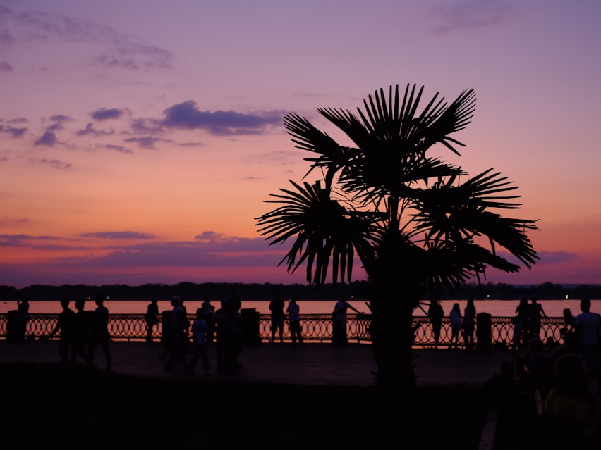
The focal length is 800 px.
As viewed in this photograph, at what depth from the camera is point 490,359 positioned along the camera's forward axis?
2506cm

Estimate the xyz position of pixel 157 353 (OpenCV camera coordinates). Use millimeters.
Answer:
(-5056, 4545, 28394)

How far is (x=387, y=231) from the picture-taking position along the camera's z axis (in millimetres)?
10891

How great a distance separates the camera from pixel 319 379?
18.9 m

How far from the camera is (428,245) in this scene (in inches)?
428

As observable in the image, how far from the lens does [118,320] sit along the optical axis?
1528 inches

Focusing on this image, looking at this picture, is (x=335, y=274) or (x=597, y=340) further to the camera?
(x=597, y=340)

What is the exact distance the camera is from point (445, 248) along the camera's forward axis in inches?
423

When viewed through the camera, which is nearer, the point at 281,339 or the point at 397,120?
the point at 397,120

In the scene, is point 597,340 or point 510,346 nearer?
point 597,340

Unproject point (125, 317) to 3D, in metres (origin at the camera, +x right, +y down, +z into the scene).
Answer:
(-8.24, 4.36, 37.86)

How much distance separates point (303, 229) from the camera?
1036 centimetres

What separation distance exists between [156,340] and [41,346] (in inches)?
406

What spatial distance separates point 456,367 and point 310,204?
13.2m

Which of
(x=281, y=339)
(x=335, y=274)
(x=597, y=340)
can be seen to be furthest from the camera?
(x=281, y=339)

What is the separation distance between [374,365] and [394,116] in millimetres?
12530

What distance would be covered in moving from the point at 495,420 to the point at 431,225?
3.56 meters

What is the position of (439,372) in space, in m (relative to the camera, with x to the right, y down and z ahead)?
(3.63, 3.86, 20.78)

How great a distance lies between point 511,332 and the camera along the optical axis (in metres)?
48.4

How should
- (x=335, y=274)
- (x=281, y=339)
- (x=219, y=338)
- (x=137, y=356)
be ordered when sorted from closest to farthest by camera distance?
(x=335, y=274), (x=219, y=338), (x=137, y=356), (x=281, y=339)

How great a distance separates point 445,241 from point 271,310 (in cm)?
2401

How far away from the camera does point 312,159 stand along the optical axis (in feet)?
36.5

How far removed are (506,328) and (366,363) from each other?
944cm
